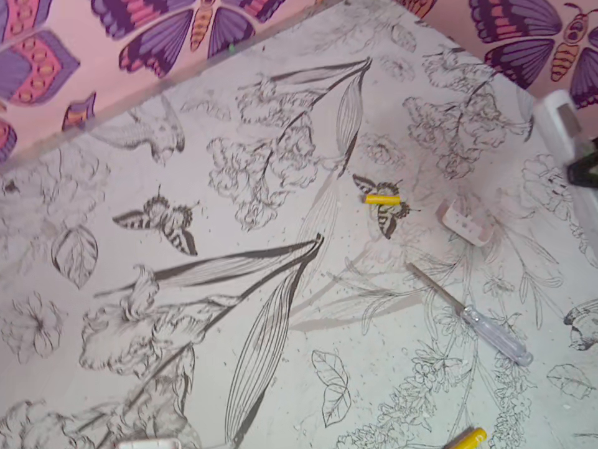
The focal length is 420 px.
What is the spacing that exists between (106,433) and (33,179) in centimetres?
27.1

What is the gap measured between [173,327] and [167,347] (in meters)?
0.019

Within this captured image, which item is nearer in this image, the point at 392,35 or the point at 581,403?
the point at 581,403

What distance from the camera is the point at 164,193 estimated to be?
46.1 centimetres

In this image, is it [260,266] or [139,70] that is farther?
[139,70]

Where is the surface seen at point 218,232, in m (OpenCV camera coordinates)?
(-0.091, 0.009, 0.451)

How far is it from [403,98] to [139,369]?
513 millimetres

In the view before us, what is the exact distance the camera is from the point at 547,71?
2.518 feet

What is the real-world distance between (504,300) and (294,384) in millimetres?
262

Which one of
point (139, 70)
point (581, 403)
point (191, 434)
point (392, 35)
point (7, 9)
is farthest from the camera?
point (392, 35)

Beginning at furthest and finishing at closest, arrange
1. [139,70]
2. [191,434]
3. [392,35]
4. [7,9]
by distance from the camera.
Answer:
1. [392,35]
2. [139,70]
3. [7,9]
4. [191,434]

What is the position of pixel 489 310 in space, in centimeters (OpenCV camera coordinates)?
(20.1, 9.0, 48.9)

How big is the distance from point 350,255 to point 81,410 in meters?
0.308

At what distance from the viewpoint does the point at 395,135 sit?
0.610 m

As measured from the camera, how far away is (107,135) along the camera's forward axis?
1.591ft

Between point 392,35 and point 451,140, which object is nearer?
point 451,140

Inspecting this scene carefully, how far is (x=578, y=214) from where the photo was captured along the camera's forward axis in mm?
414

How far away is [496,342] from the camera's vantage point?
45.2 centimetres

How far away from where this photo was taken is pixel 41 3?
15.64 inches

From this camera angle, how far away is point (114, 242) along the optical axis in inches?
16.18

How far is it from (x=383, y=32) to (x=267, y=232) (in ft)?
1.439

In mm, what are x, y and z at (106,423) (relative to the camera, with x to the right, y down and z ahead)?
(-163, 157, 320)

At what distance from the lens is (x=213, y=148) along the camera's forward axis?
0.516m
